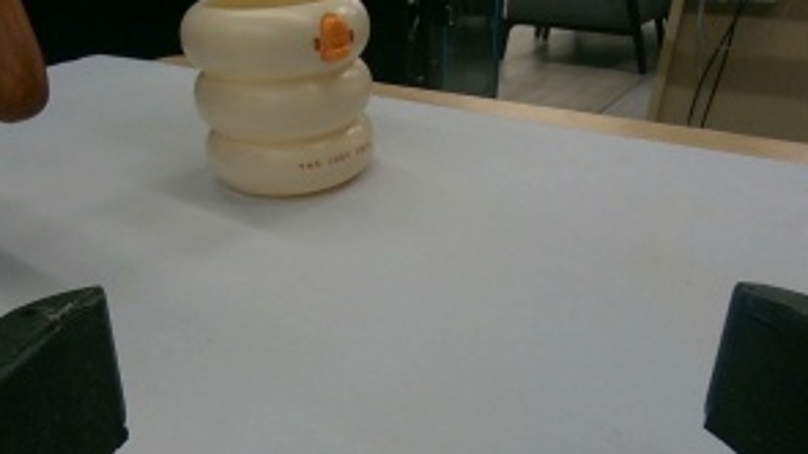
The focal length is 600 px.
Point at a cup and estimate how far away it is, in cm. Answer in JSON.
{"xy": [283, 94], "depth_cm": 31.0}
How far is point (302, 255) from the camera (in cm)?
29.4
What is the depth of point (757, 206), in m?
0.313
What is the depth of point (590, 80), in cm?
297.4
